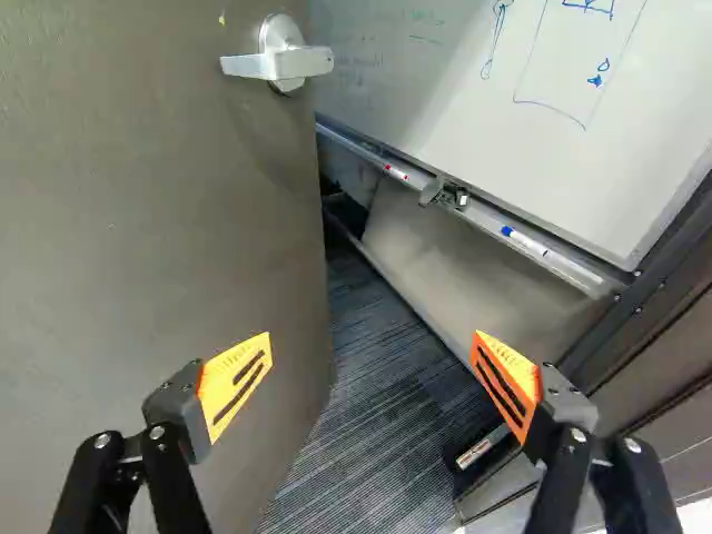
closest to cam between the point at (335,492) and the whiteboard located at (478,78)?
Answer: The whiteboard located at (478,78)
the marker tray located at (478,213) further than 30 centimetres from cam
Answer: Yes
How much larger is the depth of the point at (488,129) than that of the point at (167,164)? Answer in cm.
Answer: 40.1 centimetres
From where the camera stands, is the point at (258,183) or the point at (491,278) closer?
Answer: The point at (258,183)
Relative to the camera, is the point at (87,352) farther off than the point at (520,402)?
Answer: Yes
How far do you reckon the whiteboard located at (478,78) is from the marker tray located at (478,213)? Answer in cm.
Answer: 32.4 centimetres
